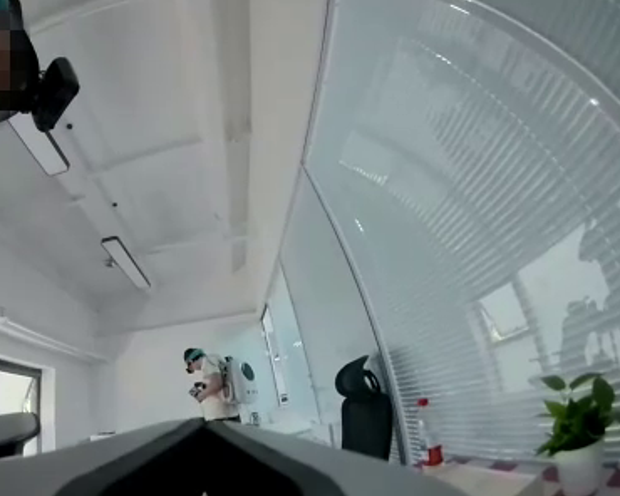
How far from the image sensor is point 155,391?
301.3 cm

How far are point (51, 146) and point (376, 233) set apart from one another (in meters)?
2.078

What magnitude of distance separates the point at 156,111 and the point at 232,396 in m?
2.628

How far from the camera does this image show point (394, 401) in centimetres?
103.5

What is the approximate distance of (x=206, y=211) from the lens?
3.190 metres

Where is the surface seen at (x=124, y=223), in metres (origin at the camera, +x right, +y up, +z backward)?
(-2.291, 0.413, -2.671)

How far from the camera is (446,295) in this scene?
83.1cm

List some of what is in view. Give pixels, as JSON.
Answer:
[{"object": "box", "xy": [520, 491]}]

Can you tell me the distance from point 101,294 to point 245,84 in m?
4.047

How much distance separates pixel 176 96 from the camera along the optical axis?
75.71 inches

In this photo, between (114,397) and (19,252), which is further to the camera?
(114,397)

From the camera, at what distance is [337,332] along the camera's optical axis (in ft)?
5.125

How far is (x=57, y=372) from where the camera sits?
2.016 meters

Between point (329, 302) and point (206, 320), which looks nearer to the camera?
point (329, 302)

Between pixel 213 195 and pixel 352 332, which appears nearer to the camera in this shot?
pixel 352 332

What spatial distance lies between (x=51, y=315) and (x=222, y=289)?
2.886 meters

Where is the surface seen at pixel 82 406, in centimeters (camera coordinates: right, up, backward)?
(-332.1, -240.1, -229.3)

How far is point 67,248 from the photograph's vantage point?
2.347 meters
